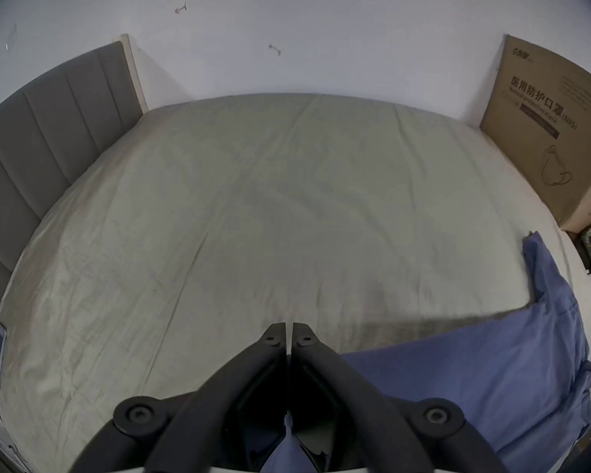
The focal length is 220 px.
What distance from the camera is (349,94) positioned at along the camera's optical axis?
0.681 meters

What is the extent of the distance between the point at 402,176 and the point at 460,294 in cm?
23.2

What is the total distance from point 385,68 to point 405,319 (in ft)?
2.646

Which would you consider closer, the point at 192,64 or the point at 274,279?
the point at 274,279

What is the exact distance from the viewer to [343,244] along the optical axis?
0.874ft

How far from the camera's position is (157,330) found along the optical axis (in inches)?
7.58

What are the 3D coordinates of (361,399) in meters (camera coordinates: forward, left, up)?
(0.053, -0.021, -0.051)

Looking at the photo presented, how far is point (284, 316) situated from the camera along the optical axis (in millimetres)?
212

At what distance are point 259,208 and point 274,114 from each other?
367mm

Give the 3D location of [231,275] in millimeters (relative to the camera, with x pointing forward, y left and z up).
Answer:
(239, 74, -44)

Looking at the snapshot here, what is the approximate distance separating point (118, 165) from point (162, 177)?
21.0cm

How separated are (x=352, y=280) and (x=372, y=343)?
73 millimetres

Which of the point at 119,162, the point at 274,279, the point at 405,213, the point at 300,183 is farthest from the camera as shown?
the point at 119,162

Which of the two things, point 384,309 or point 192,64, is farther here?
point 192,64

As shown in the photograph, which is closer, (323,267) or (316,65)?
(323,267)

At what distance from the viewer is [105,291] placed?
0.697 feet

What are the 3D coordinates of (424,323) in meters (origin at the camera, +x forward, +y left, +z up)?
(0.203, -0.144, -0.097)

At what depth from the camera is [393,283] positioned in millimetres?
233

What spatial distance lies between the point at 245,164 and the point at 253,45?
21.95 inches

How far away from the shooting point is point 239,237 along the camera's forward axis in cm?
27.1

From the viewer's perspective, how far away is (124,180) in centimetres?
36.2

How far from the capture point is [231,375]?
0.064 meters

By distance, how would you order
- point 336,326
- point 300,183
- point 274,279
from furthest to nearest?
1. point 300,183
2. point 274,279
3. point 336,326
